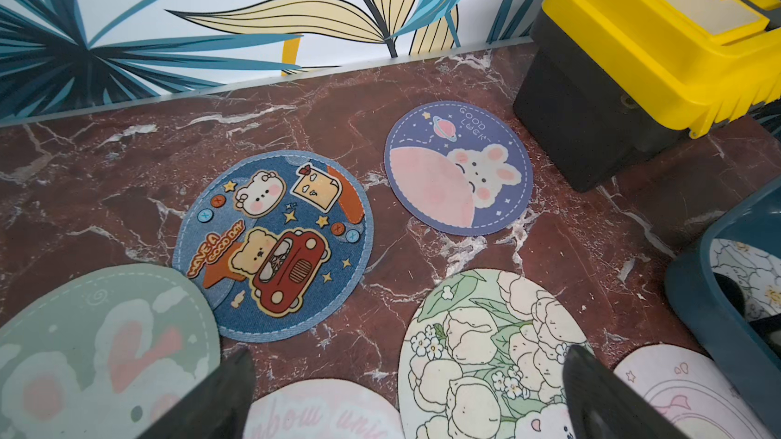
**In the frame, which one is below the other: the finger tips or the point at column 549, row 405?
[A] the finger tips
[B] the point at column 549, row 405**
[B] the point at column 549, row 405

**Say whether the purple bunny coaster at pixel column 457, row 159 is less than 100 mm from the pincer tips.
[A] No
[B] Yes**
[A] No

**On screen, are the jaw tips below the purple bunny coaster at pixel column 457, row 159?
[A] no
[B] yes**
[B] yes

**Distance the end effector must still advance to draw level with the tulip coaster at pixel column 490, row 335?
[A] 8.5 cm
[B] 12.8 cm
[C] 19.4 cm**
[B] 12.8 cm

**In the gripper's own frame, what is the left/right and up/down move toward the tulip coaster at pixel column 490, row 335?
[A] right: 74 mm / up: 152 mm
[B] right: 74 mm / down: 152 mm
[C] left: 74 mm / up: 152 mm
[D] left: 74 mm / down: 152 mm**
[B] right: 74 mm / down: 152 mm

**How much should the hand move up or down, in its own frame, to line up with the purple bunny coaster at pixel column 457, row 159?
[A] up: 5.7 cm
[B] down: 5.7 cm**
[B] down: 5.7 cm

